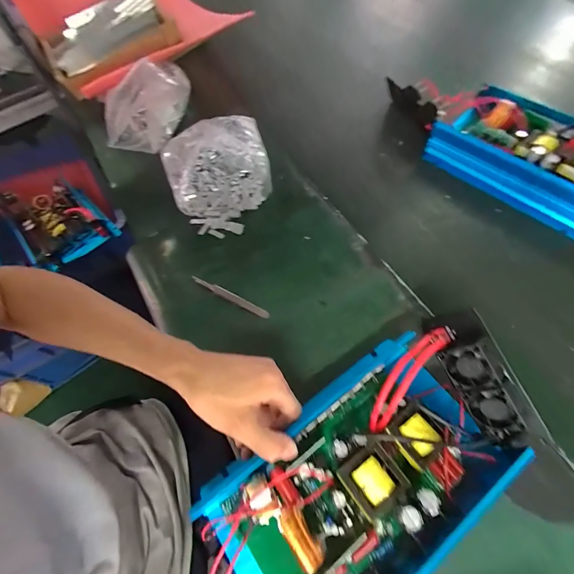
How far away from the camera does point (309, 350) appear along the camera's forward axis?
1.272 ft

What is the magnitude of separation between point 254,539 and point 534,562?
25.8cm

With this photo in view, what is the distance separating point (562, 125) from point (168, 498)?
2.486 feet

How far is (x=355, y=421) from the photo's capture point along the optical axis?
1.063 feet

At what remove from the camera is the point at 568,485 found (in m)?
0.302

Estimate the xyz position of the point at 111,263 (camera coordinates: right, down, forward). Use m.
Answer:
(-0.378, -0.050, 0.677)

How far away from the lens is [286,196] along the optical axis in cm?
49.4

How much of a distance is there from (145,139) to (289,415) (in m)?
0.501

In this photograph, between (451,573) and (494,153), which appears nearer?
(451,573)

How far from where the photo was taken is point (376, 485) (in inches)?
11.80

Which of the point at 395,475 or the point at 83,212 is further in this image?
the point at 83,212

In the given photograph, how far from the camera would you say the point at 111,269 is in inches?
27.00

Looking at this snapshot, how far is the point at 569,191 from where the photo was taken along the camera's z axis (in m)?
0.416

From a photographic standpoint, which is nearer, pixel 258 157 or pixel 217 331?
pixel 217 331

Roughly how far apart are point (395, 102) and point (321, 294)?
15.95 inches

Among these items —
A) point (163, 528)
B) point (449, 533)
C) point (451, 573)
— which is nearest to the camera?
point (449, 533)

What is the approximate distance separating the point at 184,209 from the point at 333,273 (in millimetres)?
259

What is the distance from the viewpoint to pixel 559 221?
438 millimetres

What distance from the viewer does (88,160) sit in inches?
33.94

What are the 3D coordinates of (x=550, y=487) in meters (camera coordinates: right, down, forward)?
(0.257, 0.195, 0.306)

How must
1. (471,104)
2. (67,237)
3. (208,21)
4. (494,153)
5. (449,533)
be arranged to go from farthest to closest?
(208,21) → (67,237) → (471,104) → (494,153) → (449,533)

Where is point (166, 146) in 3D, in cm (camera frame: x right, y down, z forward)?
(-21.3, -24.8, 55.5)

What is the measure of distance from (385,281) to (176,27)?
1.989 feet
